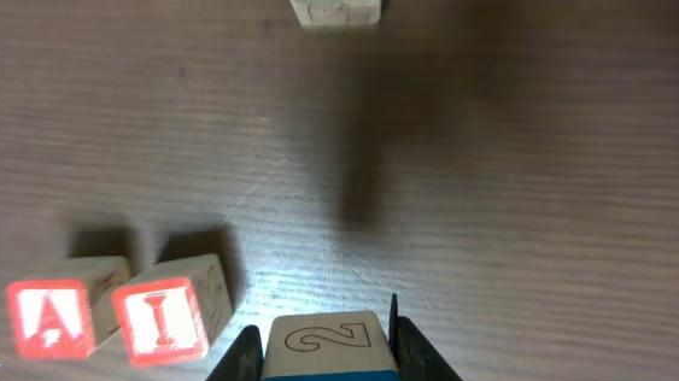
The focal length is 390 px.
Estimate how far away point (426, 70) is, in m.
0.146
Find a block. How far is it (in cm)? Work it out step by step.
Location: (329, 373)
Opposite edges: (263, 372), (397, 372)
Size in the image = 397 − 263 = 134 px
True size ≈ 2.7 cm
Distance = focal length × true size / size in the image = 390 × 2.7 / 134 = 7.9 cm
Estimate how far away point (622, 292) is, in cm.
15.4
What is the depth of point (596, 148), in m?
0.146
